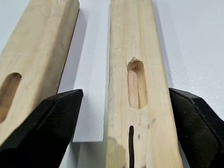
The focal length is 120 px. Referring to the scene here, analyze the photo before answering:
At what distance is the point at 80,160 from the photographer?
0.086m

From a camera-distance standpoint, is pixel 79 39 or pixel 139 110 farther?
pixel 79 39

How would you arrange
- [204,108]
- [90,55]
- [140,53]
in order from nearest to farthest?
1. [204,108]
2. [140,53]
3. [90,55]

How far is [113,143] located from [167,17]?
139 millimetres

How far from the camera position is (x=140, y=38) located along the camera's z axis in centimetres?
9.4

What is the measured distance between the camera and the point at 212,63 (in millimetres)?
104

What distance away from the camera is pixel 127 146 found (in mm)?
64

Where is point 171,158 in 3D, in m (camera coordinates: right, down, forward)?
(0.030, 0.037, 0.059)

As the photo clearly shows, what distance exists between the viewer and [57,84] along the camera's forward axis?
0.108 m

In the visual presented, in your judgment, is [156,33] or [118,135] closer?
[118,135]

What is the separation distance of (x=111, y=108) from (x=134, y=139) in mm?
22

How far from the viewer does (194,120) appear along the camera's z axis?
0.059 m

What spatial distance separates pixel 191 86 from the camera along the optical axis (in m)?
0.098

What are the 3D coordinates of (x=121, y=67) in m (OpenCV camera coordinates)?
(0.007, -0.012, 0.084)

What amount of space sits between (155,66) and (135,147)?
0.169ft

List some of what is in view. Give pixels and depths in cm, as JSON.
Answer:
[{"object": "outer slotted leg", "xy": [135, 75], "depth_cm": 8.4}]

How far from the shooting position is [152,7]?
0.107 meters

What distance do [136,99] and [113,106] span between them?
0.015m
